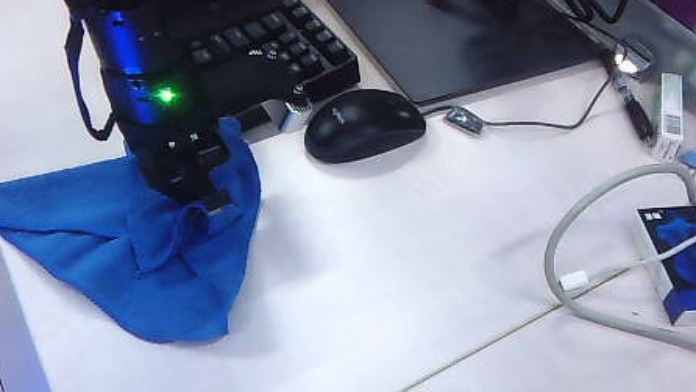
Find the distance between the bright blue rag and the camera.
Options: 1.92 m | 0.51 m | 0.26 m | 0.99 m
0.51 m
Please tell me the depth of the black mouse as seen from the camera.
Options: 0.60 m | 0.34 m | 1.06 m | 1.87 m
0.60 m
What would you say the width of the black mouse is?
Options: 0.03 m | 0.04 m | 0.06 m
0.06 m
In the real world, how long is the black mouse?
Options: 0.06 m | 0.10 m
0.10 m
